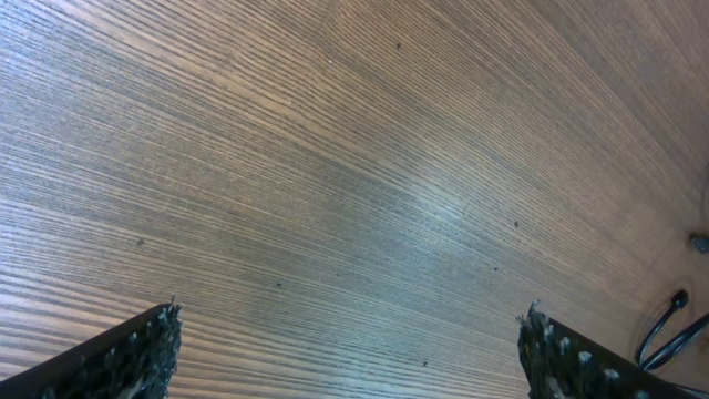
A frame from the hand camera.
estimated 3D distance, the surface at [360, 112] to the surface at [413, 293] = 0.15 m
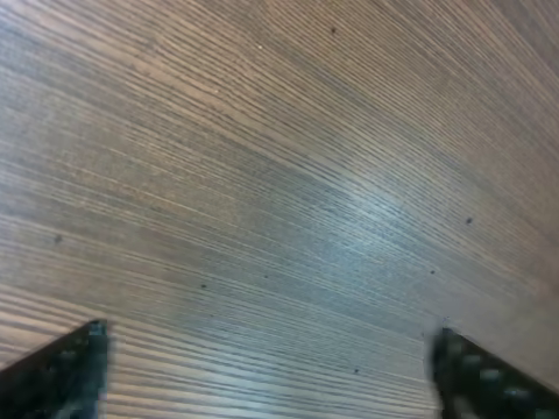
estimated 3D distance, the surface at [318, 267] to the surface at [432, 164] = 0.11 m
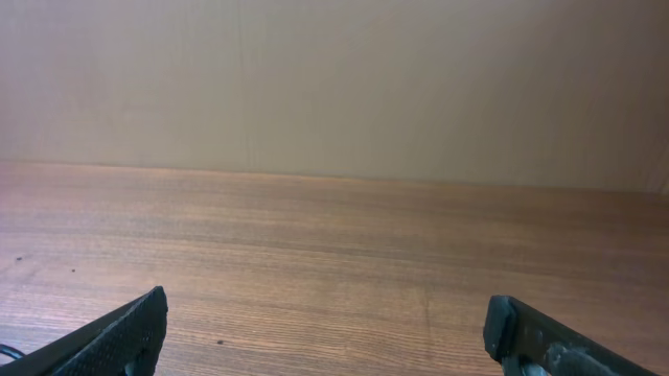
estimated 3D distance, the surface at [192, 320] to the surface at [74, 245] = 0.23 m
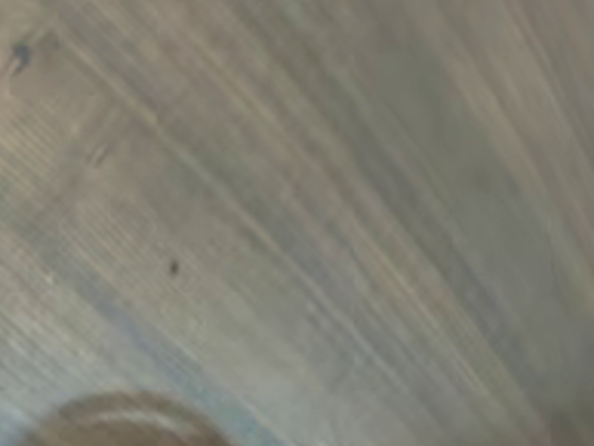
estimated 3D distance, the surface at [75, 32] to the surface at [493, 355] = 0.23 m
